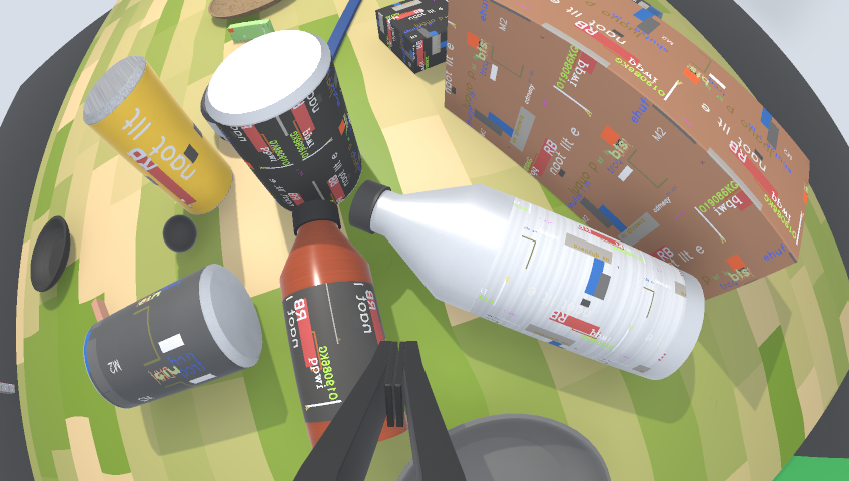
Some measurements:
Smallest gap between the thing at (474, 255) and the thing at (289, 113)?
2 cm.
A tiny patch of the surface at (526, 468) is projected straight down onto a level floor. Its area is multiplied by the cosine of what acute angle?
0 deg.
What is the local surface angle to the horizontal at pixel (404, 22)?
0 deg.
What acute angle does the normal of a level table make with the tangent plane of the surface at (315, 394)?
66 deg.
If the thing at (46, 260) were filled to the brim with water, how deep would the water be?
2 cm.
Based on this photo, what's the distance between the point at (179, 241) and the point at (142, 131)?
9 cm.
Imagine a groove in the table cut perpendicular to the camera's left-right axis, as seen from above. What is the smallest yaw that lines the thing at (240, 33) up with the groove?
80 deg.
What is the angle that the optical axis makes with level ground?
69 deg.
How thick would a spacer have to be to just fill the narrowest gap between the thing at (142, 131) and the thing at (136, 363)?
7 cm.
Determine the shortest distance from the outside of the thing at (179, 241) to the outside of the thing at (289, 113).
7 cm.
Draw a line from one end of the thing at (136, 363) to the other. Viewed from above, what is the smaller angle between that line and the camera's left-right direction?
24 deg.
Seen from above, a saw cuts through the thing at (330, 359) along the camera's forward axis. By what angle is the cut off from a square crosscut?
75 deg.
